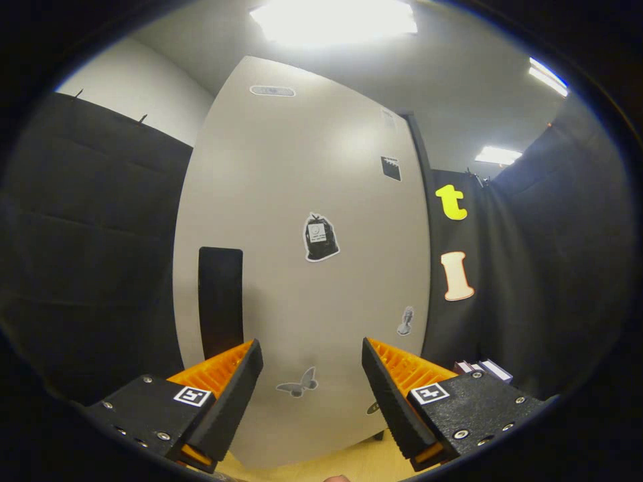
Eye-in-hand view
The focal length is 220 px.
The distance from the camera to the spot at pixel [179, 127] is 126.1cm.
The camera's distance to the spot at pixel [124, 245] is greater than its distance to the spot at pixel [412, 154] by 33.9cm.
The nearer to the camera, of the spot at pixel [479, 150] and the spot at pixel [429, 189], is the spot at pixel [429, 189].
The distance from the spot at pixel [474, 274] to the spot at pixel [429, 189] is 89.2cm.
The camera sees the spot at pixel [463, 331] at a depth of 82.2cm.
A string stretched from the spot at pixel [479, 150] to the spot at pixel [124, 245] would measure 384.3cm.
